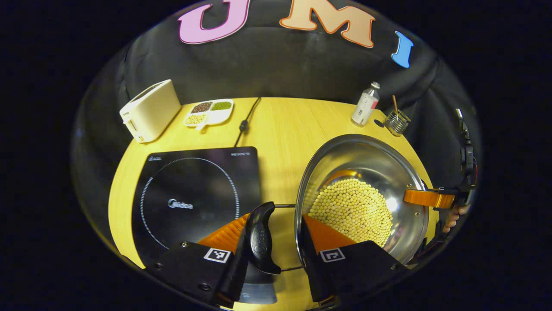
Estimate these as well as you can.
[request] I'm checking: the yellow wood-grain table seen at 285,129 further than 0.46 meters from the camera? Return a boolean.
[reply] false
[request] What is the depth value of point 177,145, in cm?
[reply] about 30.0 centimeters
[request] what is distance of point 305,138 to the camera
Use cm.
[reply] about 34.3 centimeters
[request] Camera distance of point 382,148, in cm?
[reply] about 17.1 centimeters
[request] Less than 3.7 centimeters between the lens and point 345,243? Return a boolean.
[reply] false
